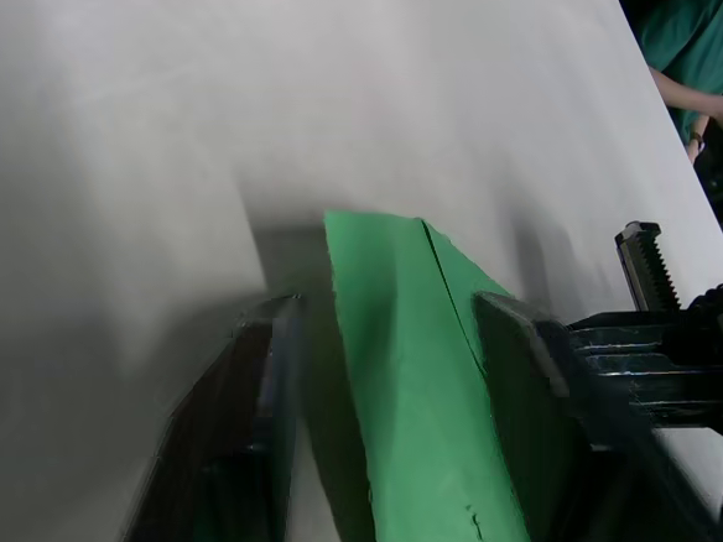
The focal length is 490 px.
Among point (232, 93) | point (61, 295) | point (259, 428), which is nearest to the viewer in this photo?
point (259, 428)

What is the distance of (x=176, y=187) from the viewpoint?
106 millimetres

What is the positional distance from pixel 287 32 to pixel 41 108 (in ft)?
0.265

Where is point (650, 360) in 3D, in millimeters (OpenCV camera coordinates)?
(93, 29, 157)

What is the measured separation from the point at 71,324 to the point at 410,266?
7.1cm

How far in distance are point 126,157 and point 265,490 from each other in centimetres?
7.5

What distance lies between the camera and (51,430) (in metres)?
0.076

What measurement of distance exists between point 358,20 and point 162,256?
4.89 inches

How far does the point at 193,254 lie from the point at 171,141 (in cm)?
2.7

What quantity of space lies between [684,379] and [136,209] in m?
0.163

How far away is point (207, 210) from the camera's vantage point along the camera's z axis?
0.110 meters

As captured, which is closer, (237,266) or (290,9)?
(237,266)

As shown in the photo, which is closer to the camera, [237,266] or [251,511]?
[251,511]

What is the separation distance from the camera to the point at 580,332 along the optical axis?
160mm

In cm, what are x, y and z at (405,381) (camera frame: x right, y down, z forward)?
(0.9, 2.3, 10.2)

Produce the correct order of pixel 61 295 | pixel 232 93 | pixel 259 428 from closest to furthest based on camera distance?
1. pixel 259 428
2. pixel 61 295
3. pixel 232 93

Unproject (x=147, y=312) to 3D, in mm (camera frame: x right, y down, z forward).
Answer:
(-41, 8, 93)

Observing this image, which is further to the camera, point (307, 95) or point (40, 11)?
point (307, 95)

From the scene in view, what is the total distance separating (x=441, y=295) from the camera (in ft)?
0.378

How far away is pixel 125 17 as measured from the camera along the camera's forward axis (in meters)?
0.113

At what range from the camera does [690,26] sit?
38.35 inches

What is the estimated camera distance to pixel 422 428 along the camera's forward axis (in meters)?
0.100

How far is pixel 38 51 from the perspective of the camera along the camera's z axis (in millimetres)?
96
